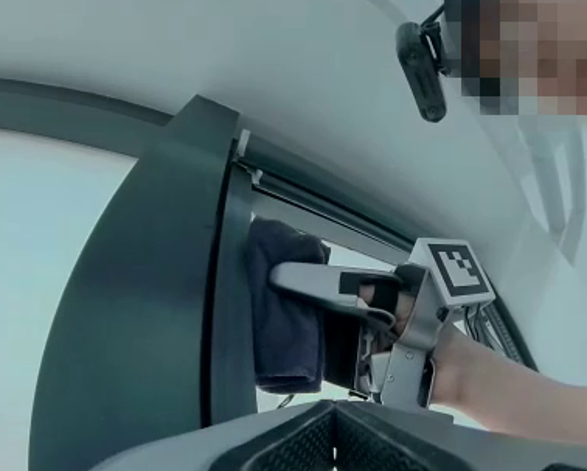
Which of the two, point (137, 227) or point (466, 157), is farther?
point (466, 157)

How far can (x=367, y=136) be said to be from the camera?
1.359ft

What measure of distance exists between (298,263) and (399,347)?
102 millimetres

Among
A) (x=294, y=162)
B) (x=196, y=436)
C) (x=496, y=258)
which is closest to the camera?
(x=196, y=436)

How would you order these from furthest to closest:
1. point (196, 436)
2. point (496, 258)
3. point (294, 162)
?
point (496, 258) > point (294, 162) > point (196, 436)

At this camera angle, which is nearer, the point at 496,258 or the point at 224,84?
the point at 224,84

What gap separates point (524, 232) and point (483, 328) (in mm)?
379

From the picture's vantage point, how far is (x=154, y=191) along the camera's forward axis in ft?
0.589

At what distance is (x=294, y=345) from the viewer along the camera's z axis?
0.166 meters

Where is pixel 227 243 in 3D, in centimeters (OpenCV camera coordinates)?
(-5.9, 0.6, 21.2)

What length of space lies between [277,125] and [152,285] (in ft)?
1.116

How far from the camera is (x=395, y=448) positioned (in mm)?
50

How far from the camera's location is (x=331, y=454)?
76 mm

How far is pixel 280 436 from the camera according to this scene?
0.204ft

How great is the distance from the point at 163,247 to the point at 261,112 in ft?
1.003

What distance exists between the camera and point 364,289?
16.7cm

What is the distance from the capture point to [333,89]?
35.8cm

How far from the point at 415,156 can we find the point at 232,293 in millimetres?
448

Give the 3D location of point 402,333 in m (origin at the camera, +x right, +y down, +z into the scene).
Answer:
(0.079, 0.070, 0.147)

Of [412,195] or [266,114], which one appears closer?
[266,114]

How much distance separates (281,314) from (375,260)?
1.295ft

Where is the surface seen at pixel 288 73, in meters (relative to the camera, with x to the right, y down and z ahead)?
(-0.015, -0.248, 0.340)

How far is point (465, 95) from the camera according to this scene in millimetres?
352
